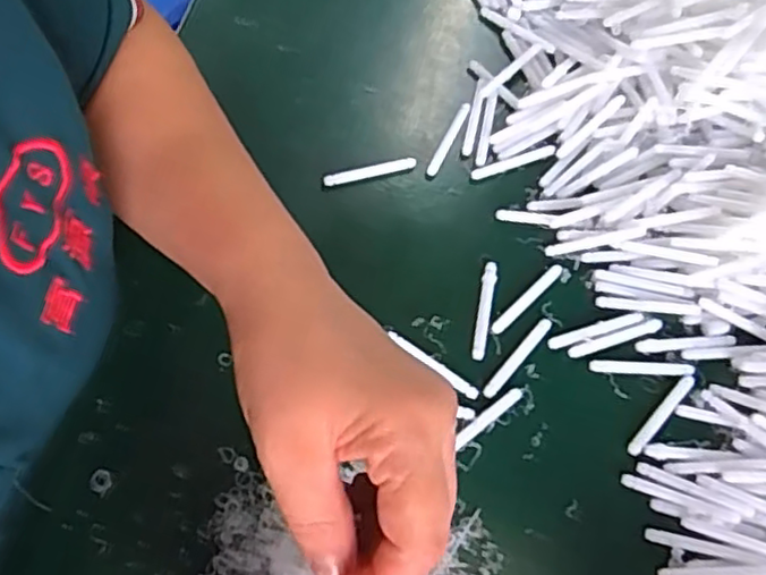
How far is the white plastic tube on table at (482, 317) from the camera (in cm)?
42.0
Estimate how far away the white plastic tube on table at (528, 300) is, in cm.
42.2
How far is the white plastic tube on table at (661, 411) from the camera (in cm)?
40.1
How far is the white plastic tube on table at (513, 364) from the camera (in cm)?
40.8
